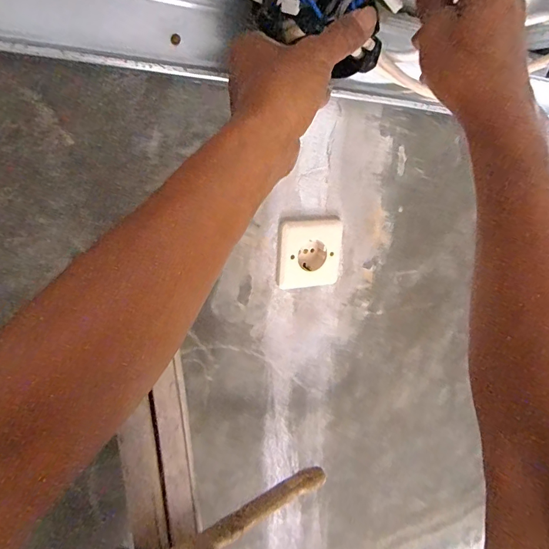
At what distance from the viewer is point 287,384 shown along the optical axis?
510 millimetres

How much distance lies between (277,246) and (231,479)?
1.071ft

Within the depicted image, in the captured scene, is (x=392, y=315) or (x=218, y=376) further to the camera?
(x=392, y=315)

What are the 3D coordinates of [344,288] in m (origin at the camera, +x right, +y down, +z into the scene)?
(0.089, 0.018, 0.497)

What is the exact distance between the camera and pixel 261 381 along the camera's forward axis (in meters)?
0.491

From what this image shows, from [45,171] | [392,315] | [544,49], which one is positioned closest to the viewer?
[45,171]

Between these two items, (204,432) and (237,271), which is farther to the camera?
(204,432)

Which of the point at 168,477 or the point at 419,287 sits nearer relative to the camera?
the point at 168,477

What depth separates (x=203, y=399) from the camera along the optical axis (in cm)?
45.9

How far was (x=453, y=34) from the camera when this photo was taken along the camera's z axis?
0.254m

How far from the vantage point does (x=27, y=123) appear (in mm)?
314

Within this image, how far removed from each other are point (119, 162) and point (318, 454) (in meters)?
0.480

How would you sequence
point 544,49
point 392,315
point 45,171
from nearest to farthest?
point 45,171 → point 544,49 → point 392,315

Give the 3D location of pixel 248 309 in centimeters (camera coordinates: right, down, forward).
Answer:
(-3.0, 4.0, 45.0)

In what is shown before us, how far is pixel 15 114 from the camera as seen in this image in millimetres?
309

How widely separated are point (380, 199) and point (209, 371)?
289 mm

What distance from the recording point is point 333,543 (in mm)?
669

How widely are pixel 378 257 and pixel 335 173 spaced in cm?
13.0

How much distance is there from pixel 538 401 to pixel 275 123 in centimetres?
21.8

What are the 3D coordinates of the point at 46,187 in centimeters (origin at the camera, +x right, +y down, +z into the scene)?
(-19.7, -7.5, 33.6)

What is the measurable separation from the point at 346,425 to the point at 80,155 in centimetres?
49.5

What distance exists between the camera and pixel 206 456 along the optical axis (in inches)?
19.44

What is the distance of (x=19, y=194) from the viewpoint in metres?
0.331
